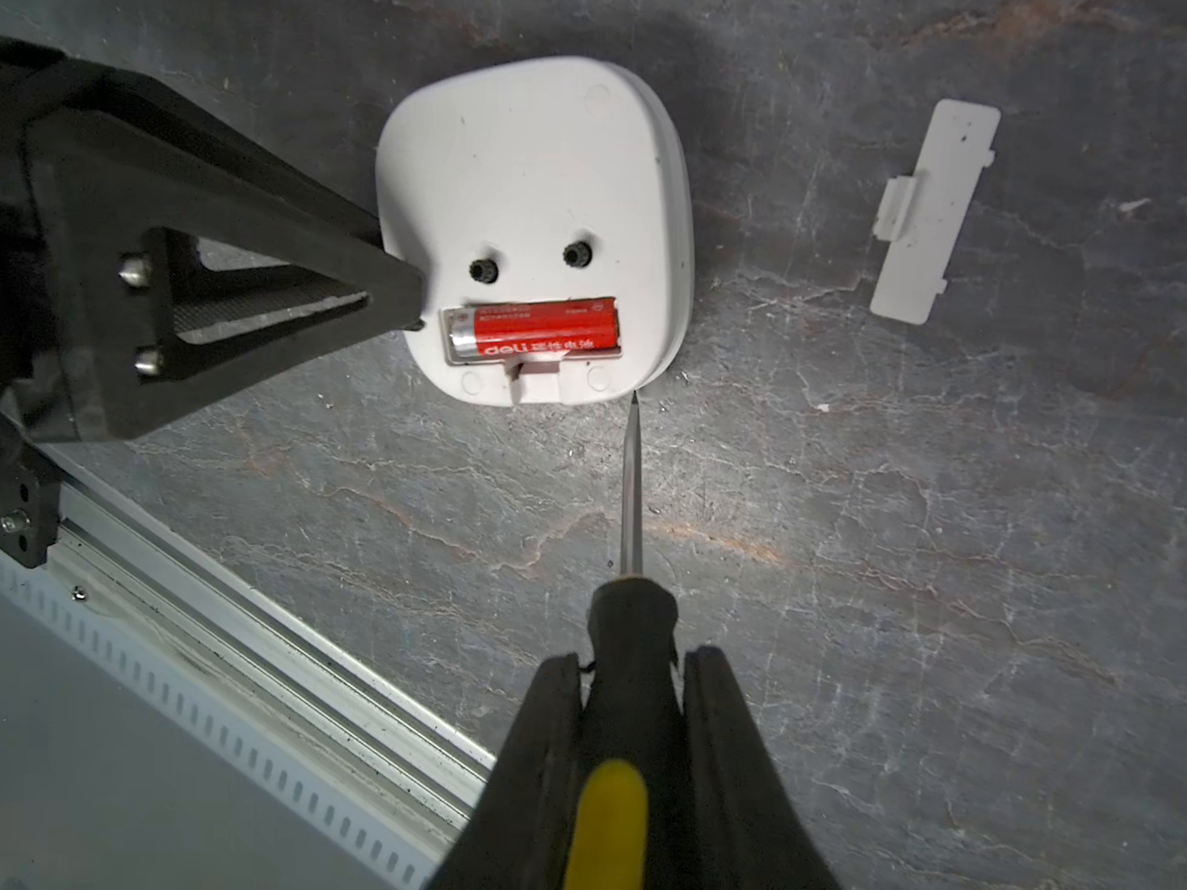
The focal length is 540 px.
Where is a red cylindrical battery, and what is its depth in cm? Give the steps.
Location: (492, 333)
Endpoints: (448, 336), (617, 321)
Apparent size = √((617 − 448)² + (336 − 321)²) = 170 px
Actual size ≈ 5.4 cm
Distance = focal length × actual size / apparent size = 540 × 5.4 / 170 = 17.2 cm
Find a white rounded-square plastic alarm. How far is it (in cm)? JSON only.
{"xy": [530, 157], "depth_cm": 15.0}
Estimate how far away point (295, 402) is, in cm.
24.1
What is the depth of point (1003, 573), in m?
0.185
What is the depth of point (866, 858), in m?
0.226
